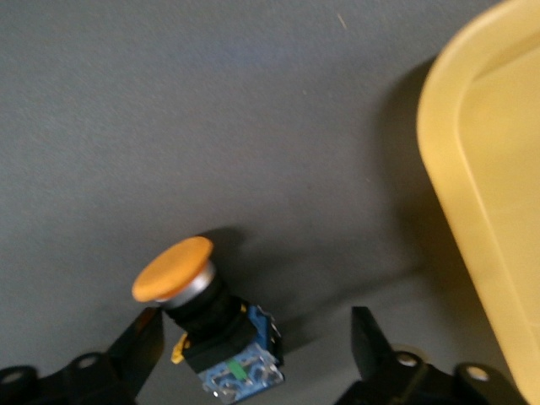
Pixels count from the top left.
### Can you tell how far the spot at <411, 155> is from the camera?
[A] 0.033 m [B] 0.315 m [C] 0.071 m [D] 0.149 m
D

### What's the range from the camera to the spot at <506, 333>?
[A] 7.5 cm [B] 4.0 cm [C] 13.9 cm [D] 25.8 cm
C

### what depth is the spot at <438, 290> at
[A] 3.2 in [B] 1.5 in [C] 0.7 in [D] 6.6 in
D

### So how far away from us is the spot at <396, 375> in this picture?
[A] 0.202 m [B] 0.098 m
B

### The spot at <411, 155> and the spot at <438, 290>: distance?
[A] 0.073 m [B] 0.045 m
A

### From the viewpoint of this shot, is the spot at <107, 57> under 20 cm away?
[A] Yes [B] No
A

